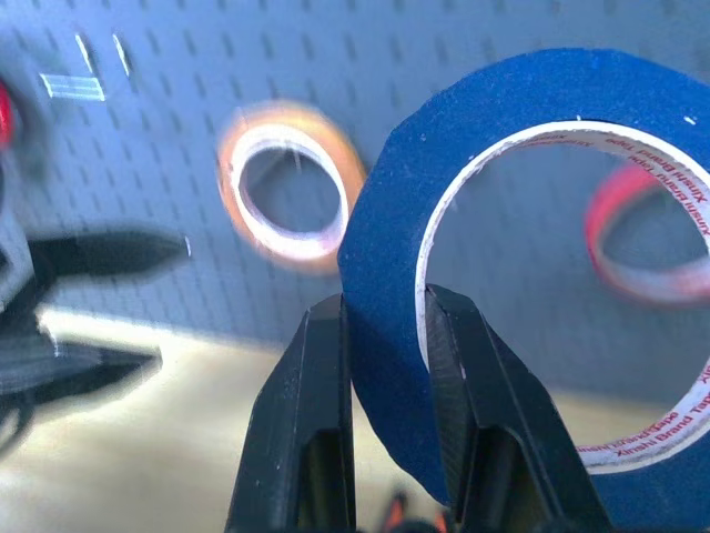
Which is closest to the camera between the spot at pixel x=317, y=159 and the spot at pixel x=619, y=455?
spot at pixel x=619, y=455
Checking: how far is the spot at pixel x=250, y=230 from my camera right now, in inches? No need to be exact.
12
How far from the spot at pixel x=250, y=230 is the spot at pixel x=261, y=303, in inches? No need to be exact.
4
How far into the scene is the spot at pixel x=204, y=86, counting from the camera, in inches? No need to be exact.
10
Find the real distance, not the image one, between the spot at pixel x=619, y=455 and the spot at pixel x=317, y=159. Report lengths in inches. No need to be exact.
8
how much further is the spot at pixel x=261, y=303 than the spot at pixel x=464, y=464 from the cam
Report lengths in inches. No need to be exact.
12
